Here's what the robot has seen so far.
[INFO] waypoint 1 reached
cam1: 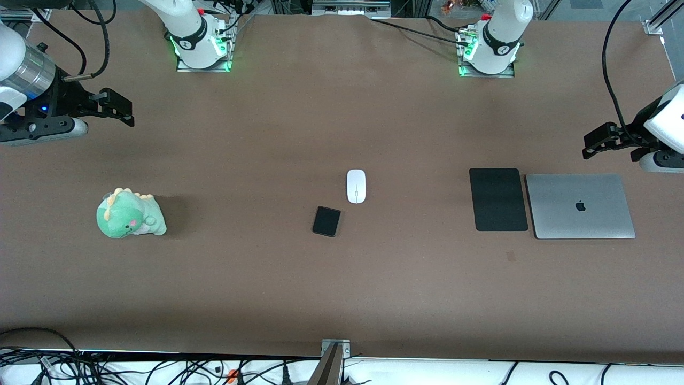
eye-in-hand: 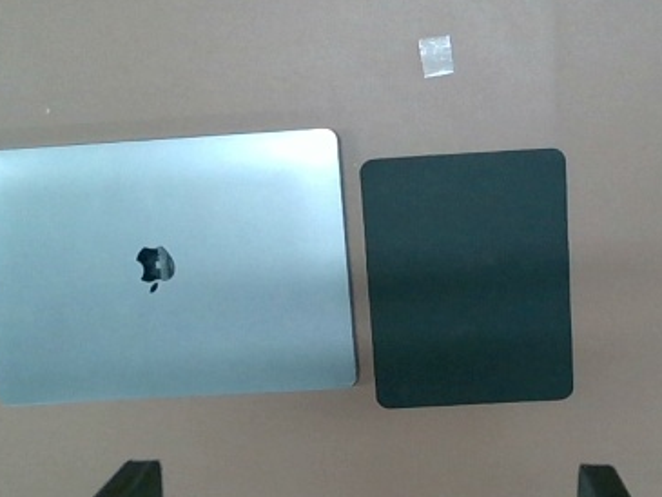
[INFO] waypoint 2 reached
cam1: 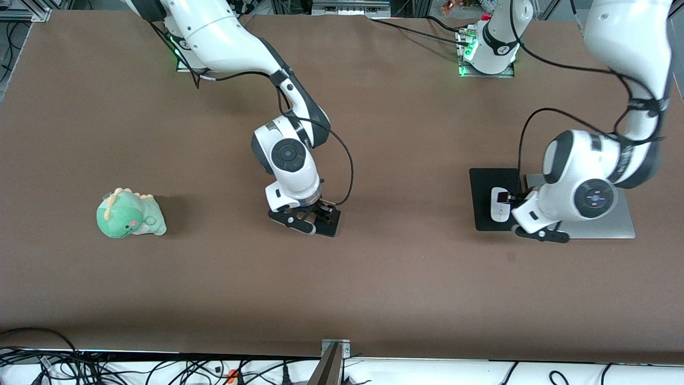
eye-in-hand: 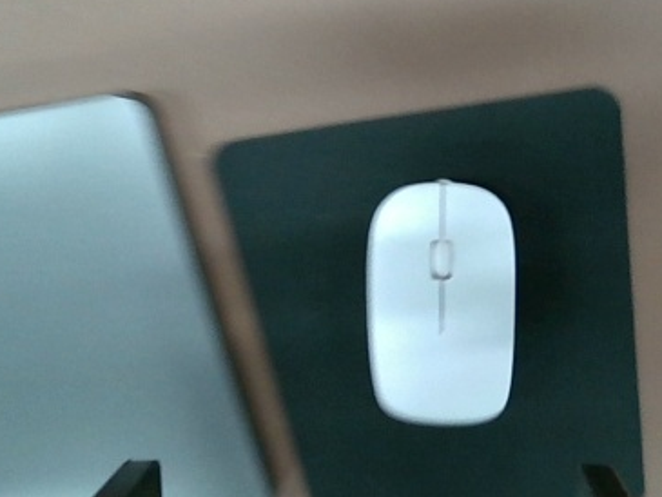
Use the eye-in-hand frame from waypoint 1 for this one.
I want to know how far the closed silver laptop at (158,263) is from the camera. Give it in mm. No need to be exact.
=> 592
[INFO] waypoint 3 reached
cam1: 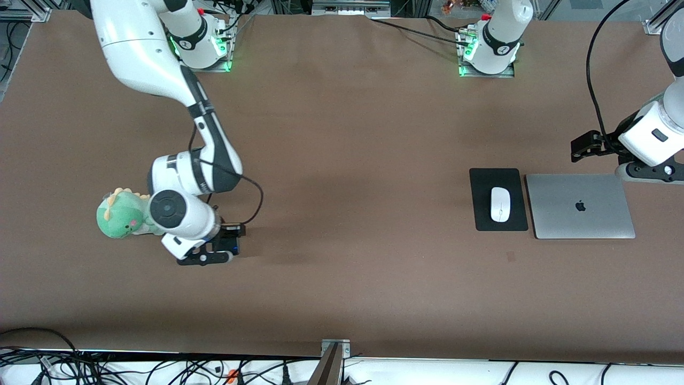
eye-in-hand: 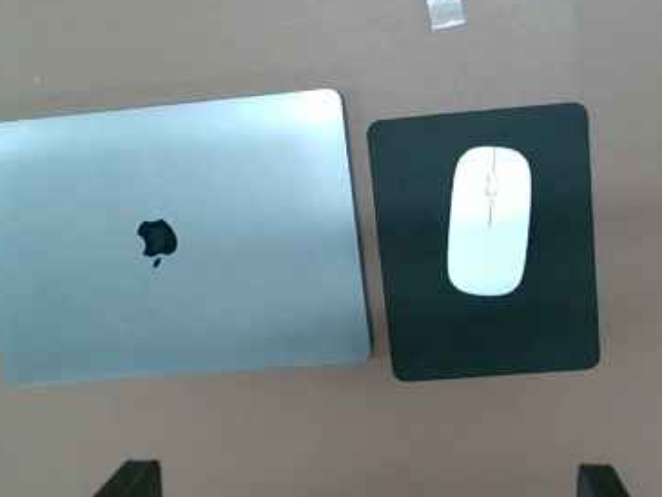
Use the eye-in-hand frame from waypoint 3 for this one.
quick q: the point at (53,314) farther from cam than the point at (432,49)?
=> yes
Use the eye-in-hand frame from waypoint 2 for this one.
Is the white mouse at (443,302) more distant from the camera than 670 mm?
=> no
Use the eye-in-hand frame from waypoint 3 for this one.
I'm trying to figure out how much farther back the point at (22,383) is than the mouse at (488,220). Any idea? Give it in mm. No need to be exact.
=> 110
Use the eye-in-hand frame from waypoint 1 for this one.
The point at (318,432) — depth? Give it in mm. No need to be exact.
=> 608
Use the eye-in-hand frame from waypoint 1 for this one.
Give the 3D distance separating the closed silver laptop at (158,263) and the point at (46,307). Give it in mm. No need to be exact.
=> 103
